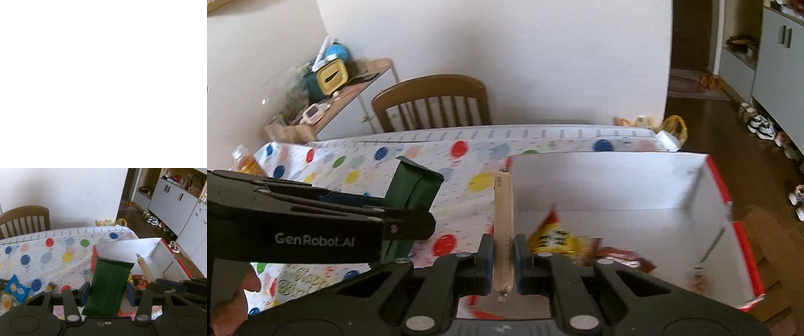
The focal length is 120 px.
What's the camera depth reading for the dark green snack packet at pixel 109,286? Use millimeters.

approximately 138 mm

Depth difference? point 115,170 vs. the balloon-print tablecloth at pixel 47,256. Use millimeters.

approximately 523 mm

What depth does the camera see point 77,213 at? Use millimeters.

approximately 1178 mm

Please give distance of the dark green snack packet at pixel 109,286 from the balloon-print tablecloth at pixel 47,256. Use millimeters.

approximately 355 mm

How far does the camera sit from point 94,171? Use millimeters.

approximately 896 mm

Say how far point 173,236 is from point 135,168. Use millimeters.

approximately 1858 mm

